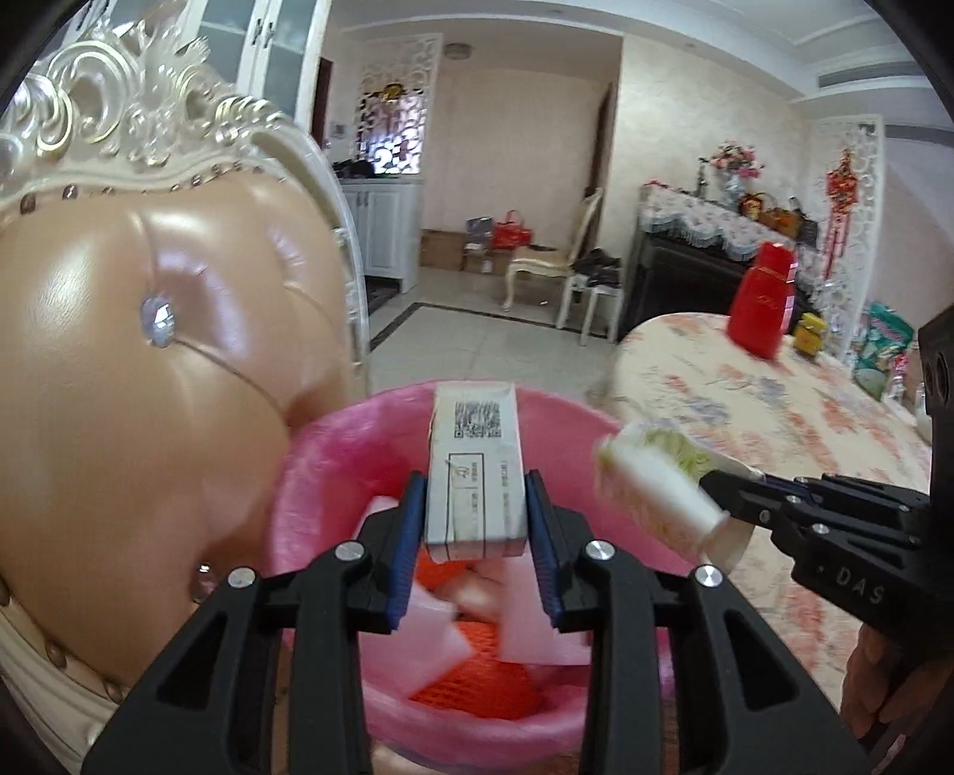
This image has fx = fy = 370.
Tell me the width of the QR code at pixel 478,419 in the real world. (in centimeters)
Approx. 1.6 cm.
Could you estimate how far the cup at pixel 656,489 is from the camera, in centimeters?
Approx. 12.6 cm.
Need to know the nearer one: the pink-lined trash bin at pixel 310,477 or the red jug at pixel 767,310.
The pink-lined trash bin.
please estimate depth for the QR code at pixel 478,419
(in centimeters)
Approx. 12.9 cm.
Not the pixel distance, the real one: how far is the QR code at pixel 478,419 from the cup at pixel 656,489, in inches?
Approx. 2.9 in.
